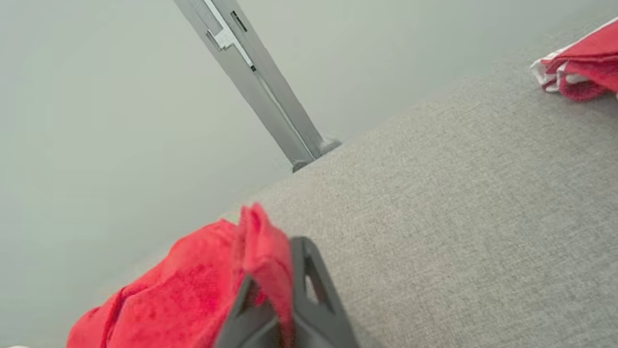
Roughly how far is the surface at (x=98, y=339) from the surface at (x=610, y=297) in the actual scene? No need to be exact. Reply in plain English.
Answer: Close to 0.26 m.
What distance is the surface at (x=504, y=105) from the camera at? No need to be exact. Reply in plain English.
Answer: The depth is 0.32 m.
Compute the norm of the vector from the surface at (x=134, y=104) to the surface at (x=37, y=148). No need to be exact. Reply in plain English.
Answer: Roughly 0.21 m.
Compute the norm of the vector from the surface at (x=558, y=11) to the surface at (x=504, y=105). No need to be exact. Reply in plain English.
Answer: Roughly 0.49 m in a straight line.
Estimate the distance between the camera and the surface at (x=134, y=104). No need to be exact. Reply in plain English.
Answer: Approximately 0.72 m.
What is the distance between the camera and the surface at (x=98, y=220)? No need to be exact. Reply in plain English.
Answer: I'd say 0.81 m.
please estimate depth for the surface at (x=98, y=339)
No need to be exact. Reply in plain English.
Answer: Estimated at 0.23 m.
